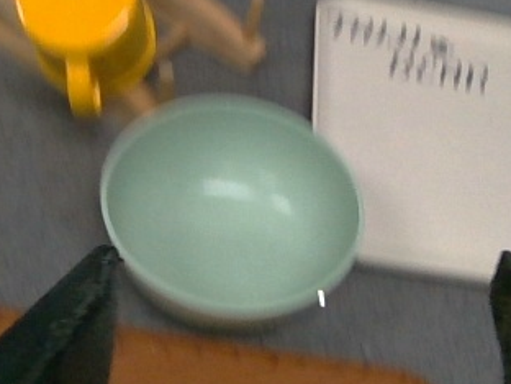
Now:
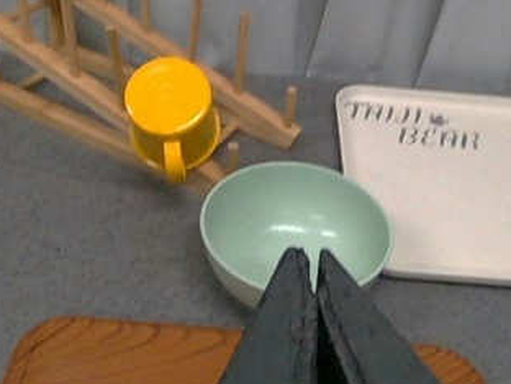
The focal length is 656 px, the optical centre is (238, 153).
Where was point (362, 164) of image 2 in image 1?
[339, 101]
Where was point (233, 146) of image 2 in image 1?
[166, 71]
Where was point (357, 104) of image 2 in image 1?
[343, 15]
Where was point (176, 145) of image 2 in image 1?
[82, 66]
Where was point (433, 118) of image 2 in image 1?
[435, 44]
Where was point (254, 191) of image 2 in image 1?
[187, 136]
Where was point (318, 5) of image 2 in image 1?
out of view
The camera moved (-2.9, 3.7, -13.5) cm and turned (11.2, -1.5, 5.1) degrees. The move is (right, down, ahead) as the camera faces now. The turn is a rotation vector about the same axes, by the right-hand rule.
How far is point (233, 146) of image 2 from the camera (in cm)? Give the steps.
In image 1: (166, 71)
Lens distortion: small
Without the rotation = (166, 71) rotated by (-11.2, 1.5, -5.1) degrees = (182, 206)
Parallax in y = 206 − 146 = 60 px
Pixels from centre = 206 − 153 = 53 px
Depth = (focal length × move down − pixels from centre × move ahead) ÷ parallax = (656 × 3.7 − 53 × (-13.5)) ÷ 60 = (2427.2 − (-715.5)) ÷ 60 = 3142.7 ÷ 60 = 52.4 cm
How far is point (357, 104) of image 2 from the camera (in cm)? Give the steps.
In image 1: (343, 15)
Lens distortion: small
Without the rotation = (343, 15) rotated by (-11.2, 1.5, -5.1) degrees = (351, 135)
Parallax in y = 135 − 104 = 31 px
Pixels from centre = 135 − 153 = -18 px
Depth = (focal length × move down − pixels from centre × move ahead) ÷ parallax = (656 × 3.7 − (-18) × (-13.5)) ÷ 31 = (2427.2 − 243) ÷ 31 = 2184.2 ÷ 31 = 70.5 cm
